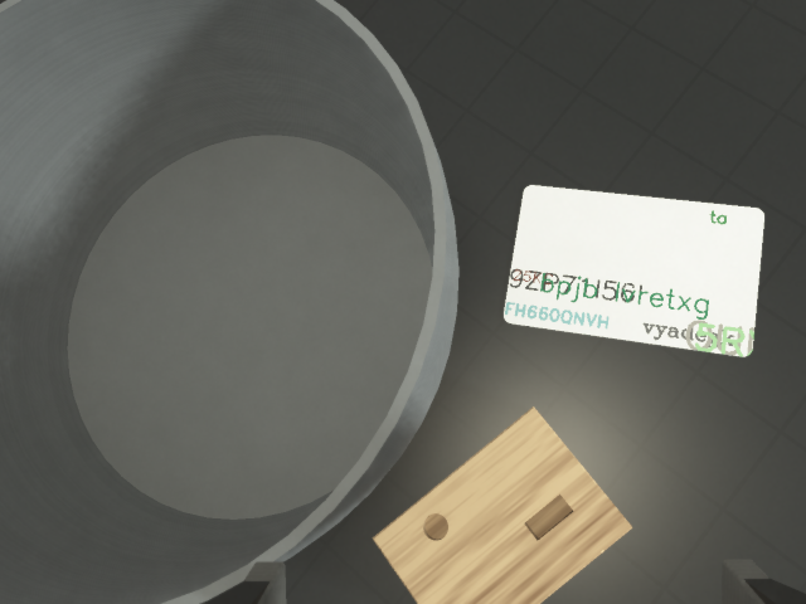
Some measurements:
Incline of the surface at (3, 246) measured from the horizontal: 77 degrees
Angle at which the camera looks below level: 72 degrees
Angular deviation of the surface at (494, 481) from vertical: 90 degrees
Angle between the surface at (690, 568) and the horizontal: 0 degrees
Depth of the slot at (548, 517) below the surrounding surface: 0.007 metres
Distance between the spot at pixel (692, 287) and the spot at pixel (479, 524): 0.110 metres
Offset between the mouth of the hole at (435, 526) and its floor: 0.003 metres
